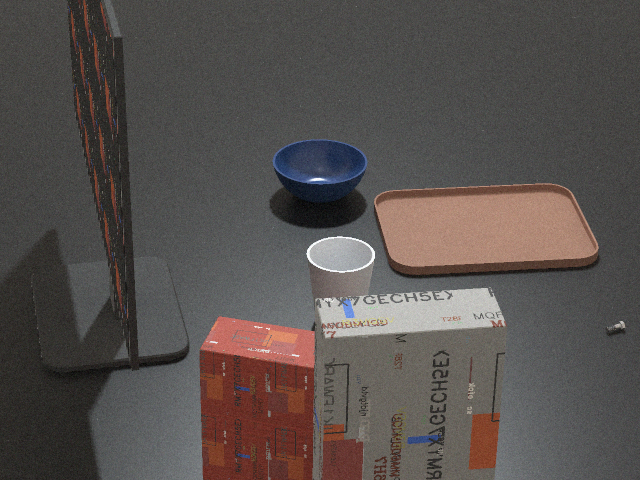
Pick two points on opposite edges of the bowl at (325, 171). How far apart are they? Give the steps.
Actual size ≈ 12.1 cm
Edge pixels: (275, 171), (365, 171)
Size in the image = 365 - 275 = 90 px
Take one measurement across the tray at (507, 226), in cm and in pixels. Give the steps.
Actual size ≈ 27.5 cm
Edge pixels: (380, 233), (587, 223)
Size in the image = sqrt((587 - 380)^2 + (233 - 223)^2) = 207 px
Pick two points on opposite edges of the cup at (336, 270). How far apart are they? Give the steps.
Actual size ≈ 7.2 cm
Edge pixels: (310, 274), (372, 265)
Size in the image = sqrt((372 - 310)^2 + (274 - 265)^2) = 63 px
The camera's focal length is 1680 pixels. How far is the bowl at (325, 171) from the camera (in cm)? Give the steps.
Depth = focal length * actual size / size in the image = 1680 * 12.1 / 90 = 225.9 cm
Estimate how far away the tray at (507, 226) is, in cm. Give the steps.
Depth = focal length * actual size / size in the image = 1680 * 27.5 / 207 = 223.2 cm
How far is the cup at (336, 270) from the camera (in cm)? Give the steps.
Depth = focal length * actual size / size in the image = 1680 * 7.2 / 63 = 192.0 cm
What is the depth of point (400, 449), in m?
1.46
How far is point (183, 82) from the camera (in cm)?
256.5
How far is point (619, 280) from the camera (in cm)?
209.5
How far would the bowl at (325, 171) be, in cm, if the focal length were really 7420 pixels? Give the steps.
Depth = focal length * actual size / size in the image = 7420 * 12.1 / 90 = 997.6 cm
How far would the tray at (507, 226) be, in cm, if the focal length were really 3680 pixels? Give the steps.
Depth = focal length * actual size / size in the image = 3680 * 27.5 / 207 = 488.9 cm
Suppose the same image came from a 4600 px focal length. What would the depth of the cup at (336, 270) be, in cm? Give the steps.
Depth = focal length * actual size / size in the image = 4600 * 7.2 / 63 = 525.7 cm
